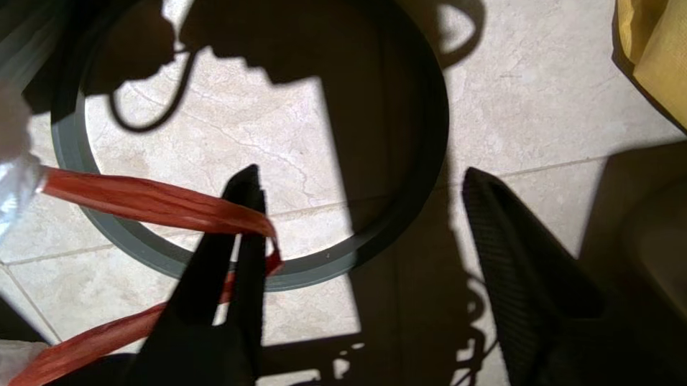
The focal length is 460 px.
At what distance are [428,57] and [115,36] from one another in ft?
0.647

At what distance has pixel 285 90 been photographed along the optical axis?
0.314 metres

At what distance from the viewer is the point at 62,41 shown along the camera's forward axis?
276mm

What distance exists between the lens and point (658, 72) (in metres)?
0.297

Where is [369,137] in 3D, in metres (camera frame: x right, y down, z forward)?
(0.018, -0.041, 0.342)

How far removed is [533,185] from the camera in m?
0.391

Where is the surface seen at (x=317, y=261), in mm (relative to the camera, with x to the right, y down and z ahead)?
(-23, 59, 400)

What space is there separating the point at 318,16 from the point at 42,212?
0.254 m

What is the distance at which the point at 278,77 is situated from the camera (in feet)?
1.012

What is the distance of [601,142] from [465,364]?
0.933ft

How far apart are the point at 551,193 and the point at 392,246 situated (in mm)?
143

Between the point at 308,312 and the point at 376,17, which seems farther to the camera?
the point at 308,312

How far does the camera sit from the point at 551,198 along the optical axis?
0.402 m

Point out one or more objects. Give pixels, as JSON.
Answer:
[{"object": "grey ring", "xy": [70, 144]}]

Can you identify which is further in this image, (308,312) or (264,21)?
(308,312)

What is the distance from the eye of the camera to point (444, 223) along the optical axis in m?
0.398

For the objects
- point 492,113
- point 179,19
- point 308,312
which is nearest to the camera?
point 179,19

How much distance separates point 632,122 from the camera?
1.211 feet
